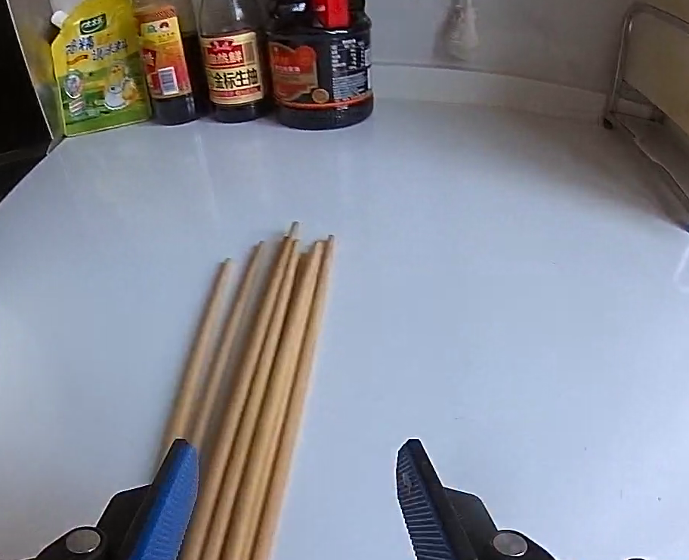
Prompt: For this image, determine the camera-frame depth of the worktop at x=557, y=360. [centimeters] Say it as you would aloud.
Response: twenty-three centimetres

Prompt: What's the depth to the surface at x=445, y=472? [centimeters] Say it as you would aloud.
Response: eighteen centimetres

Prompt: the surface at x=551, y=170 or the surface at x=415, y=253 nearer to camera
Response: the surface at x=415, y=253

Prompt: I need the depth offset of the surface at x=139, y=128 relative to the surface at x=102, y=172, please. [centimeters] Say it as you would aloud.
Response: eight centimetres

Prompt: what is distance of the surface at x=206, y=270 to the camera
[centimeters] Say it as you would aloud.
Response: twenty-eight centimetres

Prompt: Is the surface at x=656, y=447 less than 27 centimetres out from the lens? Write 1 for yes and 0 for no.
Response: 1

